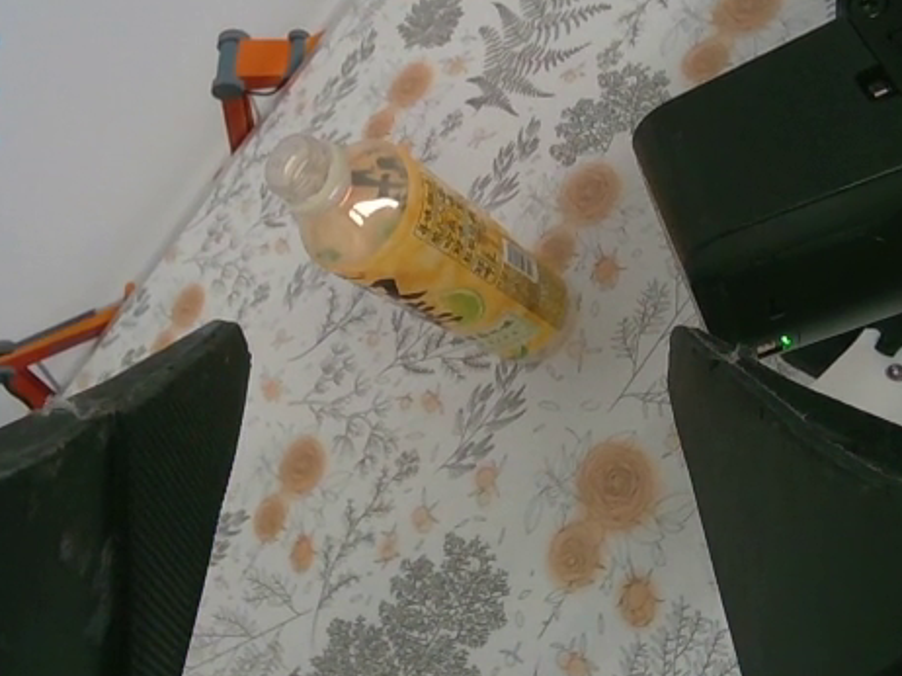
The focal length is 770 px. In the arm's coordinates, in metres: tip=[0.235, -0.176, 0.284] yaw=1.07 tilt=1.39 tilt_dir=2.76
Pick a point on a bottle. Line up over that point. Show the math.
Bottle: at (383, 225)
Spot straight below the gripper: (771, 515)
Error right in the picture: about -0.097 m
Error up in the picture: about 0.098 m
Picture right, in the arm's axes = (cos(yaw), sin(yaw)) = (cos(1.07), sin(1.07)) = (0.480, 0.877)
Picture up, in the arm's axes = (-sin(yaw), cos(yaw)) = (-0.877, 0.480)
Move = error right * picture right + error up * picture up = -0.097 * (0.480, 0.877) + 0.098 * (-0.877, 0.480) = (-0.133, -0.038) m
Goal = tip + move = (0.235, -0.176) + (-0.133, -0.038) = (0.102, -0.214) m
Length of the move = sqrt((-0.133)^2 + (-0.038)^2) = 0.138 m
Lined up already (within 0.02 m)? 0.138 >= 0.02, so no
